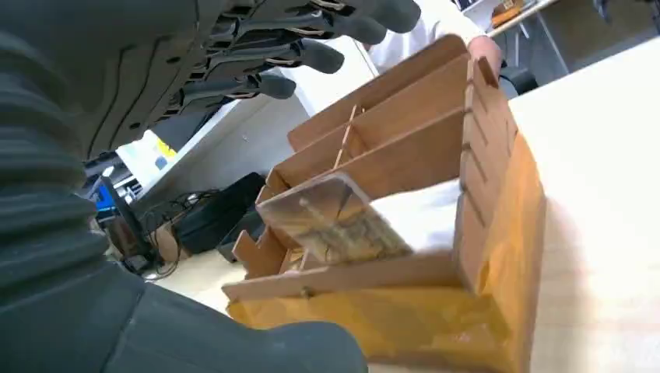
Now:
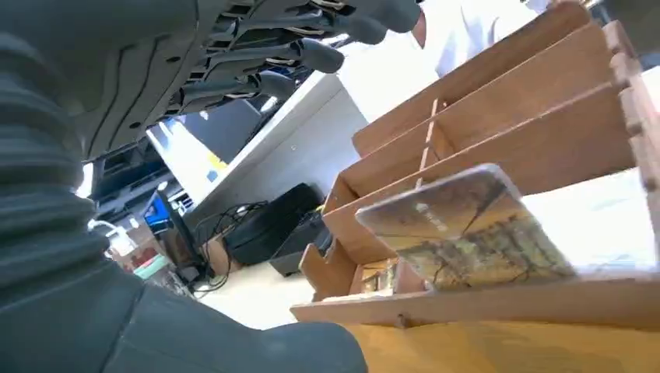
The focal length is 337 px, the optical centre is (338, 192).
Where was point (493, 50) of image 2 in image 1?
[398, 68]
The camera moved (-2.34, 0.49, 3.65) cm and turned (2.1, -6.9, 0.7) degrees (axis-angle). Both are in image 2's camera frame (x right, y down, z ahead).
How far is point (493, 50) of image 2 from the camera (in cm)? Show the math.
Match in image 1: (398, 68)
Lens distortion: small
Corrected for the turn = (398, 68) rotated by (-2.1, 6.9, -0.7) degrees = (438, 78)
Parallax in x = 438 − 493 = -55 px
Pixels from centre = 438 − 338 = 100 px
Depth = (focal length × move right − pixels from centre × move ahead) / parallax = (337 × (-2.34) − 100 × 3.65) / (-55) = (-788.58 − 365) / (-55) = -1153.58 / (-55) = 21.0 cm
